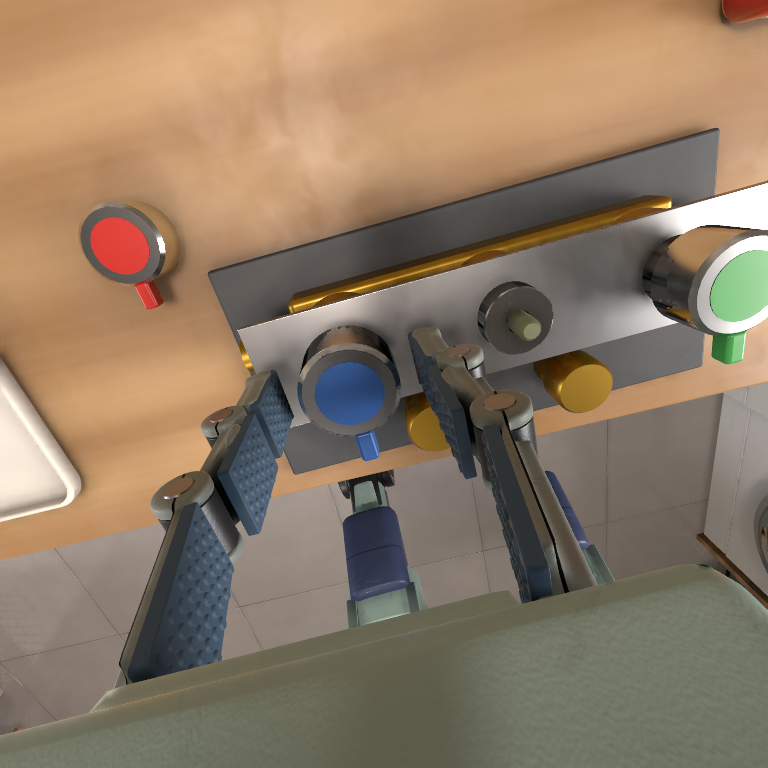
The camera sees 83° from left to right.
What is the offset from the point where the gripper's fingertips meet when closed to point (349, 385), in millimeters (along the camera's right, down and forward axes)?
(0, -4, 0)

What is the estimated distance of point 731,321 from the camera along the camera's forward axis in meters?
0.172

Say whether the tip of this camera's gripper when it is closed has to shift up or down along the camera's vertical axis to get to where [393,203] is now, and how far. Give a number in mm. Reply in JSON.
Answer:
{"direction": "up", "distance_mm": 109}

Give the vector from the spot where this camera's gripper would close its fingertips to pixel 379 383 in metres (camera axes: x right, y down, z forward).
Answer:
(0.012, -0.005, 0.000)

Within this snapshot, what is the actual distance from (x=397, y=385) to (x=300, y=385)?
3.9 centimetres

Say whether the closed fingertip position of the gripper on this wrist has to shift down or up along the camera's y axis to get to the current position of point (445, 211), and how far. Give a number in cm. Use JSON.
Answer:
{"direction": "up", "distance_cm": 10.3}

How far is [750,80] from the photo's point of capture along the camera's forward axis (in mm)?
236

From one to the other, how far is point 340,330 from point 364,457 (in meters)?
0.055

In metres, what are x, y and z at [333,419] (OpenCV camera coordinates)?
(-0.021, 0.015, 0.175)

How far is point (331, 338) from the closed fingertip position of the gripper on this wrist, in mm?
25

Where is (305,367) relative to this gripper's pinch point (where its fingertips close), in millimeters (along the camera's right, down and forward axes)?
(-17, -11, -3)

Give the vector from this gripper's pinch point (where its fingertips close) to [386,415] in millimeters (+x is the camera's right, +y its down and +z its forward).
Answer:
(15, 8, 7)

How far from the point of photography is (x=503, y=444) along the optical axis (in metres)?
0.097

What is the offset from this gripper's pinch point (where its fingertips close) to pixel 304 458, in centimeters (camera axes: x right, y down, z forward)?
(-4.3, 4.8, 13.4)

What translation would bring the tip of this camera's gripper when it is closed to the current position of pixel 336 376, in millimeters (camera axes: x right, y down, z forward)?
(-5, -8, -2)

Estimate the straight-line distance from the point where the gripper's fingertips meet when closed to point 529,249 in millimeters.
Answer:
105

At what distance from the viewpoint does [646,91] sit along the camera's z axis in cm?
23.4

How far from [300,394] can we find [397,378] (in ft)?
0.129

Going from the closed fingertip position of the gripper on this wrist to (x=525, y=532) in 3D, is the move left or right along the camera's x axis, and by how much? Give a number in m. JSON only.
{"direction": "right", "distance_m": 0.038}

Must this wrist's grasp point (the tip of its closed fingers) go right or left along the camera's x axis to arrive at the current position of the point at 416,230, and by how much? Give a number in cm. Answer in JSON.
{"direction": "right", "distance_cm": 3.2}
